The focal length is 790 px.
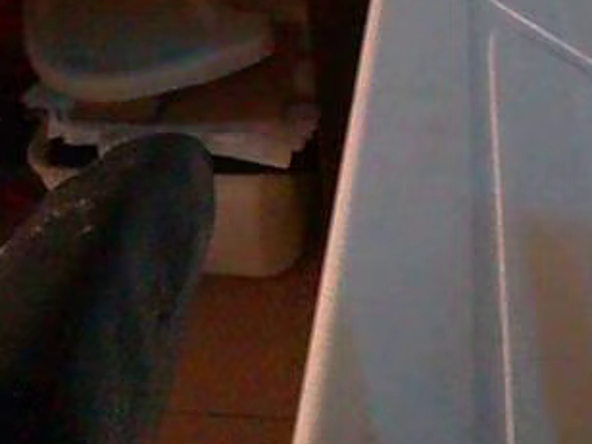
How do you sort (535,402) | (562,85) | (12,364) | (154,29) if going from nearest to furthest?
1. (12,364)
2. (535,402)
3. (562,85)
4. (154,29)

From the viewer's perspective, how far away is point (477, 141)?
0.163m

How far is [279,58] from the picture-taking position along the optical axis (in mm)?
927

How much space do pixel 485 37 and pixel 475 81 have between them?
1.8cm

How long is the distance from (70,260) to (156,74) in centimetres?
82.7

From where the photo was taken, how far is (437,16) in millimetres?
197

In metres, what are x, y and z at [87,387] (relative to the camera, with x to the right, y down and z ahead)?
(-0.017, 0.014, 0.070)

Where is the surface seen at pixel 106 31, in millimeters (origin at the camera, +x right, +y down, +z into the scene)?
(-214, -216, 895)

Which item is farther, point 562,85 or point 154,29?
point 154,29

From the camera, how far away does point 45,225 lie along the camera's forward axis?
77 mm

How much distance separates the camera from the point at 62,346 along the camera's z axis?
2.62 inches

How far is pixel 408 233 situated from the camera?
147 mm

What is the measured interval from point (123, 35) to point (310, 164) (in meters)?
0.256

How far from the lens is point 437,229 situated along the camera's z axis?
5.79 inches

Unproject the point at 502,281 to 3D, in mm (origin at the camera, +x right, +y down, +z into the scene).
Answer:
(36, 11, 136)

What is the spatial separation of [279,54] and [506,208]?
80.7cm

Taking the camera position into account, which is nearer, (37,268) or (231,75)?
(37,268)

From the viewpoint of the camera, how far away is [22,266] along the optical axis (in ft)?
0.235

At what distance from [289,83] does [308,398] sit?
79.9 centimetres

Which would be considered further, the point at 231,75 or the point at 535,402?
the point at 231,75

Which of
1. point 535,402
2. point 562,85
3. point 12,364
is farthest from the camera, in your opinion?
point 562,85

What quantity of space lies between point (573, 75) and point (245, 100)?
0.740 meters

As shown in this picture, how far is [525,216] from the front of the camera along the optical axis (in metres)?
0.146
